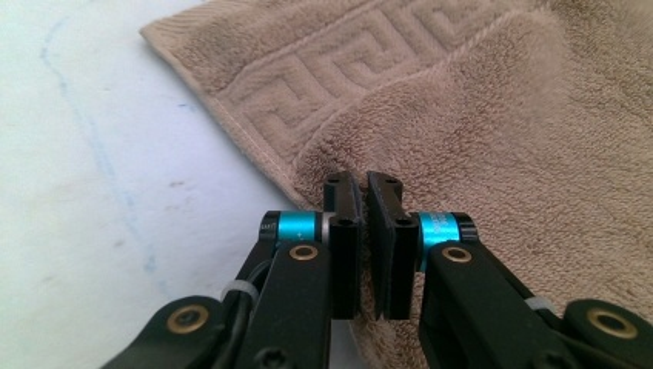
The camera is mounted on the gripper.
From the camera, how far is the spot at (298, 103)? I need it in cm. 12.0 centimetres.
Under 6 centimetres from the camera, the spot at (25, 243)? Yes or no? No.
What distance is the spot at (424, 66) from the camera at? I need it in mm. 138 millimetres.
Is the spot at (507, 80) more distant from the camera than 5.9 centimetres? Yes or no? Yes.
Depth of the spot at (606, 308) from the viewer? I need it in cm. 5.8 centimetres.
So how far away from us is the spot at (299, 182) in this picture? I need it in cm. 10.0 centimetres.
